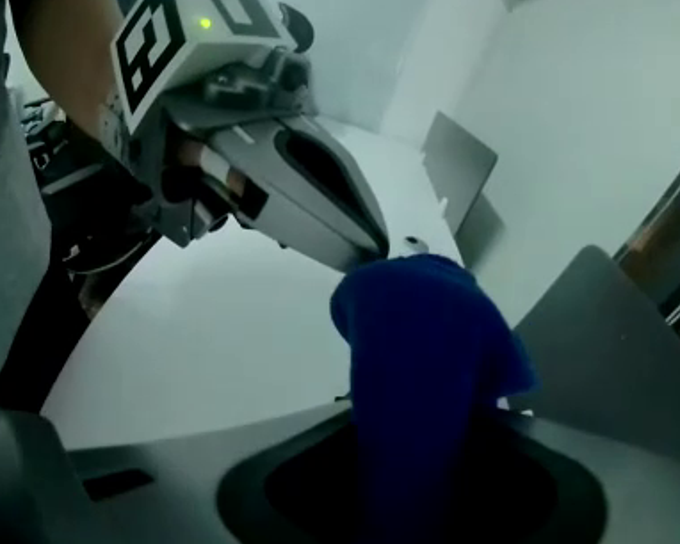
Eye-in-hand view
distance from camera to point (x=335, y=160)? Approximately 0.157 metres
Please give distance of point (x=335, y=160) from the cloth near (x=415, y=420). Approximately 0.143 metres
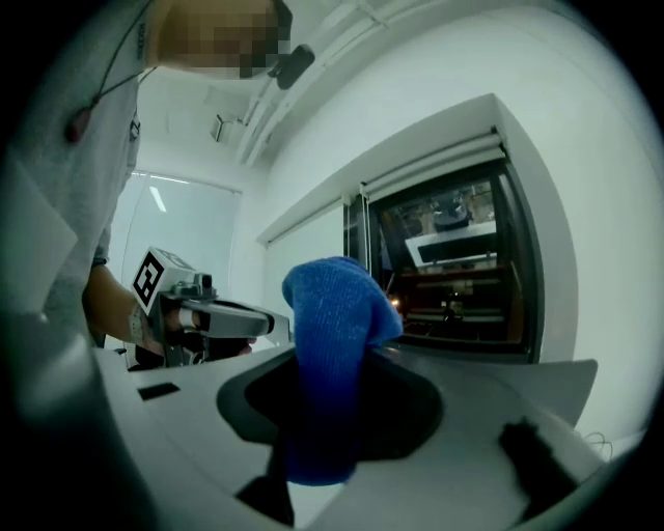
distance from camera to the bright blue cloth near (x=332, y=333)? Approximately 0.075 metres
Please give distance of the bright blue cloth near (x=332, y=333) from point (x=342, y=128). Approximately 1.056 metres
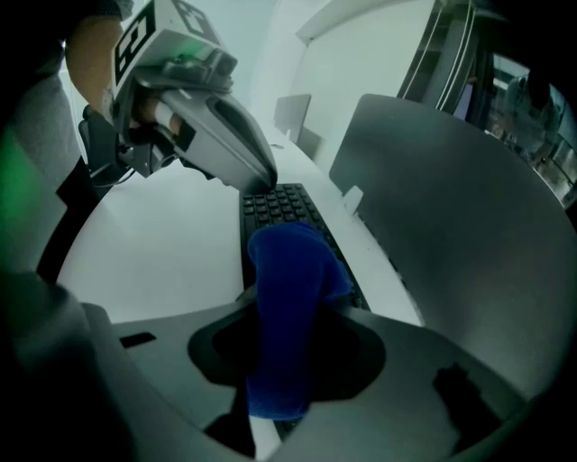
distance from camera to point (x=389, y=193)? Approximately 0.200 metres
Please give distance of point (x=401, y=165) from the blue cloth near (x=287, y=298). Approximately 0.252 metres
